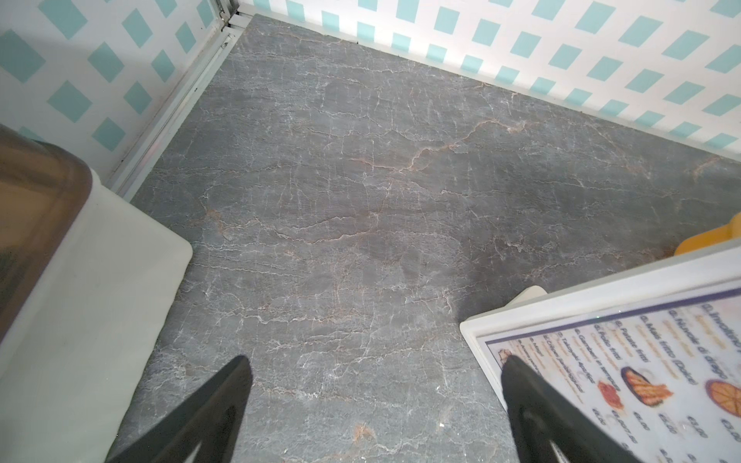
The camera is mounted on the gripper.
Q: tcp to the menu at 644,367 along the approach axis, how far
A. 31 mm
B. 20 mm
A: A
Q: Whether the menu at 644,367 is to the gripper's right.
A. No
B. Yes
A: B
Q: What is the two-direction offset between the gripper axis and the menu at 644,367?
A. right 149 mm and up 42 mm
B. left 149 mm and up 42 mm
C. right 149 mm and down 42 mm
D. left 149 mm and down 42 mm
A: C
